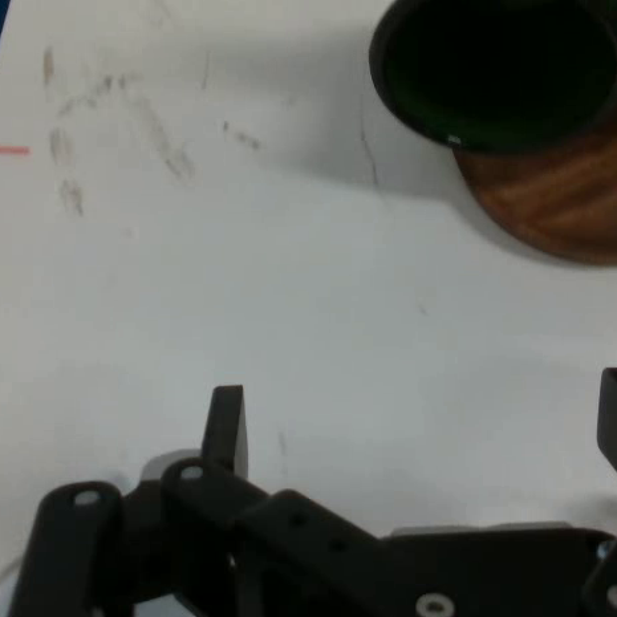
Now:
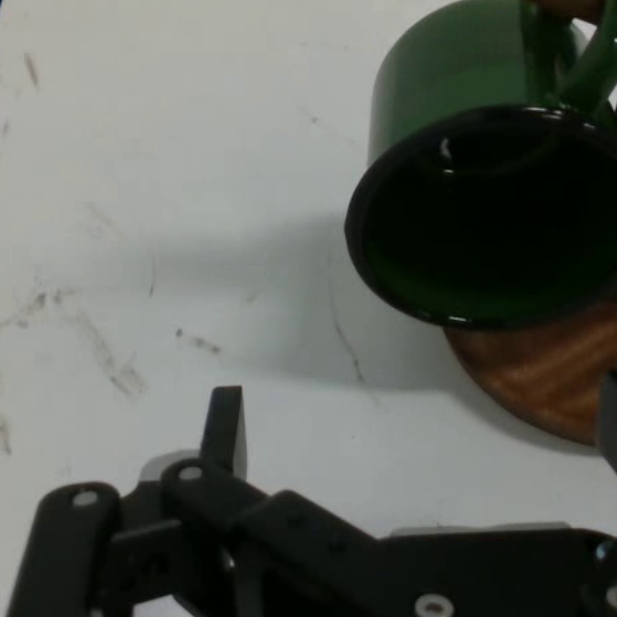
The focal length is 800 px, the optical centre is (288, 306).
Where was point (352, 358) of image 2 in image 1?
[371, 164]
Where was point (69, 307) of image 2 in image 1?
[132, 91]
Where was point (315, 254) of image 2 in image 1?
[352, 63]
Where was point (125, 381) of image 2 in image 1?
[177, 164]
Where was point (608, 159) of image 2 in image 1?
[597, 19]
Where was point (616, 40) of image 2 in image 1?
out of view
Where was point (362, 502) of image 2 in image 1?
[362, 283]
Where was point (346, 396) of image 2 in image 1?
[362, 196]
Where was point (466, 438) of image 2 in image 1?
[455, 241]
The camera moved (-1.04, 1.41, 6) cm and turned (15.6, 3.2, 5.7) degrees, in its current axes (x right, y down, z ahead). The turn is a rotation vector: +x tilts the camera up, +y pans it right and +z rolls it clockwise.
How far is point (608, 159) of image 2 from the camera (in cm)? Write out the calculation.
Match in image 1: (597, 19)
Lens distortion: small
Without the rotation = (597, 19) rotated by (-15.6, -3.2, -5.7) degrees = (513, 227)
Shift in x = 513 - 608 = -95 px
Pixels from centre = 513 - 288 = 225 px
Depth = (focal length * move right - pixels from centre * move ahead) / shift = (800 * (-1.04) - 225 * 6) / (-95) = (-832 - 1350) / (-95) = -2182 / (-95) = 23.0 cm
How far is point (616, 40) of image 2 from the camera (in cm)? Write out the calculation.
Match in image 1: out of view, so can't triangulate
Depth by eye ≈ 22.1 cm
